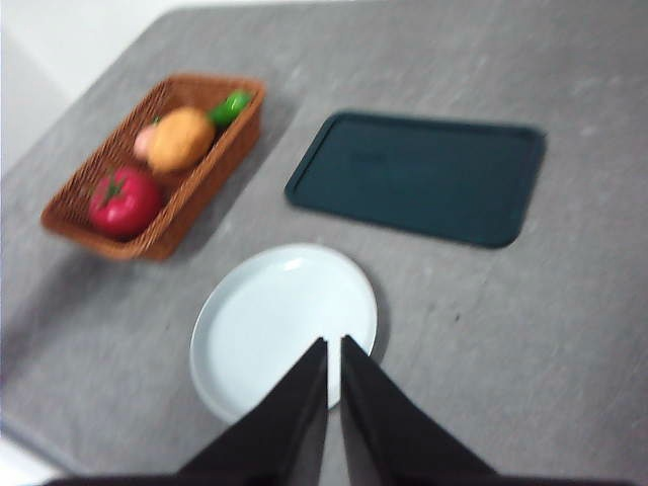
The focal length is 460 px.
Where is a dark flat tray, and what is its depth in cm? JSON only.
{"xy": [420, 177], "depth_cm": 50.6}
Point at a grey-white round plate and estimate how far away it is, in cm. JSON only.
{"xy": [285, 324], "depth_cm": 44.9}
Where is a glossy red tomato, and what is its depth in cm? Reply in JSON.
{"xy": [125, 200], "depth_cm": 53.3}
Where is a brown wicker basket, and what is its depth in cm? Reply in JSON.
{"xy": [193, 193], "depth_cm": 54.3}
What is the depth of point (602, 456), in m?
0.323
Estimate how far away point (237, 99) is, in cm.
58.3
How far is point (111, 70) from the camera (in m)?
0.872
